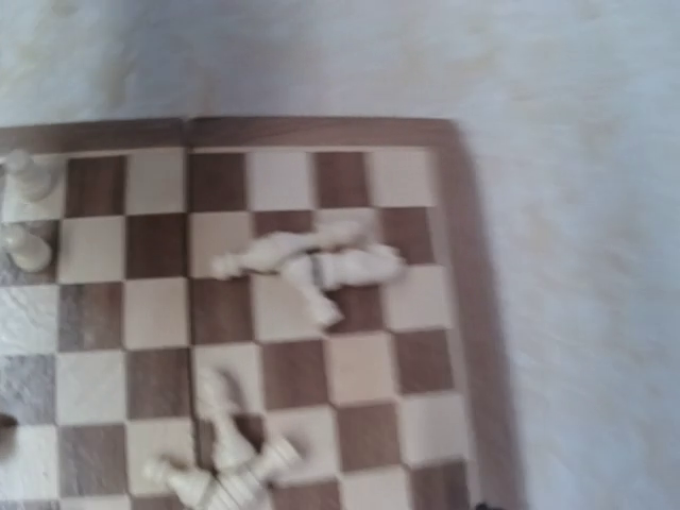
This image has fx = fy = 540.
<question>From the camera's viewpoint, is the surface at 45,84 closer in than the surface at 14,299? Answer yes or no.</question>
<answer>no</answer>
<question>Of the surface at 236,330 and the surface at 166,46, which one is farther from the camera? Reply in plain English.</question>
<answer>The surface at 166,46 is further away.</answer>
<question>Tell me the distance between the surface at 166,46 and the surface at 45,84. Reply in plain English.</question>
<answer>Close to 7.3 centimeters.</answer>
<question>Distance of the surface at 135,158 from the lens? Reply in plain English.</question>
<answer>Depth: 24.7 centimeters.</answer>
<question>Between the surface at 236,330 and the surface at 252,186, what's the distance? Reply in plain English.</question>
<answer>Approximately 6.9 centimeters.</answer>
<question>Calculate the distance from the surface at 14,299 to the surface at 220,176. Reply in plain English.</question>
<answer>Just about 10.9 centimeters.</answer>
<question>Estimate how far from the lens the surface at 220,176 is. Reply in plain English.</question>
<answer>Roughly 25.2 centimeters from the viewpoint.</answer>
